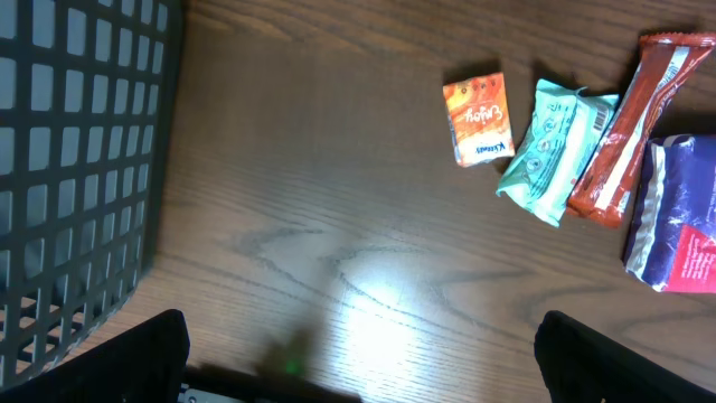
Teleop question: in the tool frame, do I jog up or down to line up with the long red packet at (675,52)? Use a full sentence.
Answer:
To aim directly at the long red packet at (675,52), the end effector must shift, in its own frame, up.
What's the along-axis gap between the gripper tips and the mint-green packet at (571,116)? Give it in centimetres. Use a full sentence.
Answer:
Moving straight along its axis, the tool tip reaches the level of the mint-green packet at (571,116) after 23.4 cm.
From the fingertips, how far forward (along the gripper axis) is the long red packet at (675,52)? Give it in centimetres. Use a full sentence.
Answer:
The long red packet at (675,52) lies ahead of the gripper tips, along the gripper axis, by 25.3 cm.
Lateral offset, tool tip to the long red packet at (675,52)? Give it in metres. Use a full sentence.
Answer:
Measured left/right from the fingertips, the long red packet at (675,52) sits 0.261 m to the right.
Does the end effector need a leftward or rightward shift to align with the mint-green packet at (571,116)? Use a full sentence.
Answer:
With respect to the fingers, the mint-green packet at (571,116) is located on the right.
